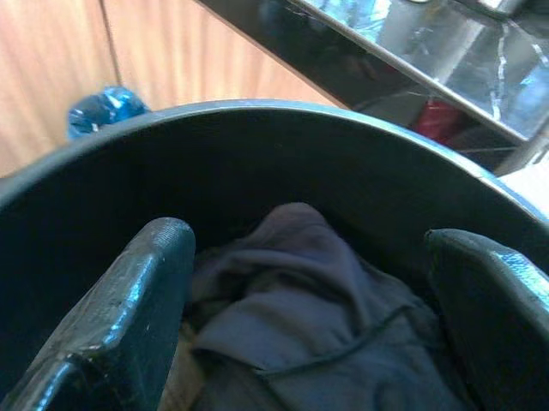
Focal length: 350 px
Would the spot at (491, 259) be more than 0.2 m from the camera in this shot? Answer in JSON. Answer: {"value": false}
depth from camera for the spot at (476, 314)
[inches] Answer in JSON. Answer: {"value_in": 3.1}
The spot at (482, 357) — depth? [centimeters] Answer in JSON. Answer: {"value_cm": 7.6}
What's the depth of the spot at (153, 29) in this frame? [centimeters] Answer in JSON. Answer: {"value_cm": 79.1}
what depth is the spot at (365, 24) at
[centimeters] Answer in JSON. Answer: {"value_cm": 46.9}
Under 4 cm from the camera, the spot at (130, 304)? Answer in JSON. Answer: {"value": false}
